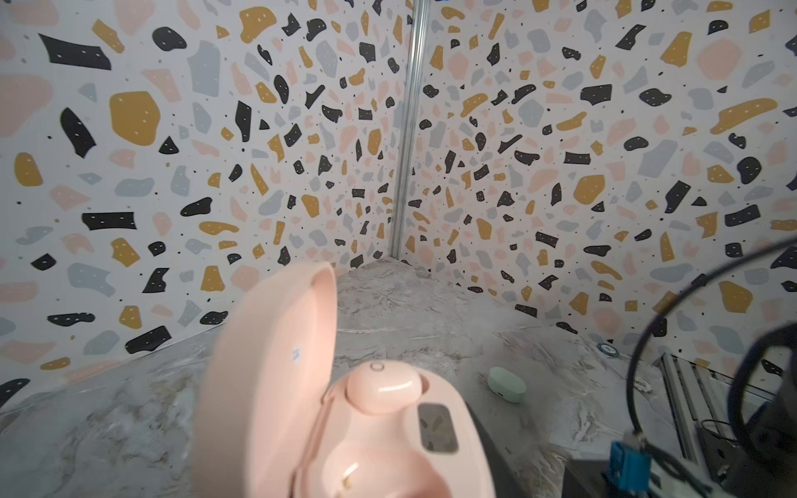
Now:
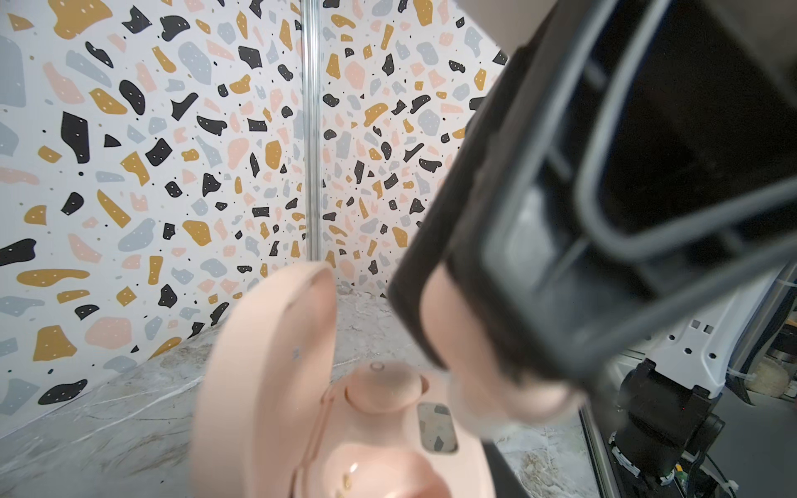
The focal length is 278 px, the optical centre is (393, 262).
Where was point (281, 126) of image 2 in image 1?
[383, 116]
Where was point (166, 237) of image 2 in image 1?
[289, 206]
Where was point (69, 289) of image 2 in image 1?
[226, 239]
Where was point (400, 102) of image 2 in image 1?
[501, 92]
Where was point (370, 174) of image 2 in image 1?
[460, 165]
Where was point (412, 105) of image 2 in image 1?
[515, 95]
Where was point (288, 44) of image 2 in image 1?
[399, 38]
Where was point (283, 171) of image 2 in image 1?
[380, 157]
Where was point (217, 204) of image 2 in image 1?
[327, 183]
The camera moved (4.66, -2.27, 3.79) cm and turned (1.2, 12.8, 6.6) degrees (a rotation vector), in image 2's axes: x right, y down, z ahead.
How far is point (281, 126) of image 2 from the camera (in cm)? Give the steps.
Match in image 1: (383, 116)
Lens distortion: small, but non-square pixels can throw off triangulation
Estimated depth ~ 69.1 cm
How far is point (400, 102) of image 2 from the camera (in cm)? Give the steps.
Match in image 1: (501, 92)
Lens distortion: small, but non-square pixels can throw off triangulation
Estimated depth ~ 69.7 cm
